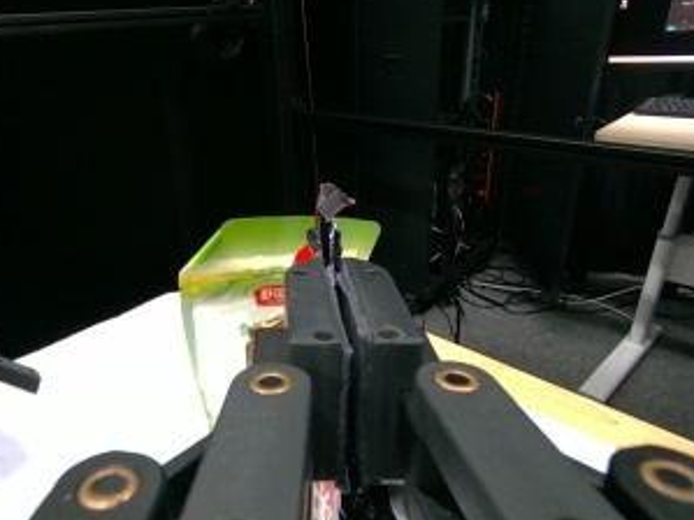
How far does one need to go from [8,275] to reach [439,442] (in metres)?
1.268

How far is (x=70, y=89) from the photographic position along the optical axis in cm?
109.3

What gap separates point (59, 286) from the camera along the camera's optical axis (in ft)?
3.823

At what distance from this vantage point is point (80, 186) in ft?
3.797

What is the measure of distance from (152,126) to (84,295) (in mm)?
478

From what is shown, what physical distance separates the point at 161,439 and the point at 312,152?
4.224 ft

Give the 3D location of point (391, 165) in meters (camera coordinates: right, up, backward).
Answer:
(0.140, 0.308, -1.687)

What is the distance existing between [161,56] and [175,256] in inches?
21.49

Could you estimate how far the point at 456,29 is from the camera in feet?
6.067

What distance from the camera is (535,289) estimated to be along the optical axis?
201.6cm

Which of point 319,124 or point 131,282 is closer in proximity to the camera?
point 131,282

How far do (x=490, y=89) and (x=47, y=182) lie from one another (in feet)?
5.263

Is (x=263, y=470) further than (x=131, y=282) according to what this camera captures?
No

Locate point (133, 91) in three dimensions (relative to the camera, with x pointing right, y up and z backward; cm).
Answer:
(-53.9, 42.6, -122.3)

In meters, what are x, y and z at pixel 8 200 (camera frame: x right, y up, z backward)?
(-0.744, 0.131, -1.029)

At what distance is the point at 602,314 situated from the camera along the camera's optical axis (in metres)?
1.907

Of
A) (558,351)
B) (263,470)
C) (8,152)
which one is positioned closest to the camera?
(263,470)

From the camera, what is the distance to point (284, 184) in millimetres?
1582

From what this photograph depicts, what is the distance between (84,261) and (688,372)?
1.751 m

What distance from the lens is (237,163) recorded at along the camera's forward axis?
1.559m

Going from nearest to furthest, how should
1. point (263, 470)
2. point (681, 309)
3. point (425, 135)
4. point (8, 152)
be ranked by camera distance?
point (263, 470), point (8, 152), point (425, 135), point (681, 309)

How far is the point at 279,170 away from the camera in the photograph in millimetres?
1580

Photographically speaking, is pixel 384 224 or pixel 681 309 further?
pixel 681 309
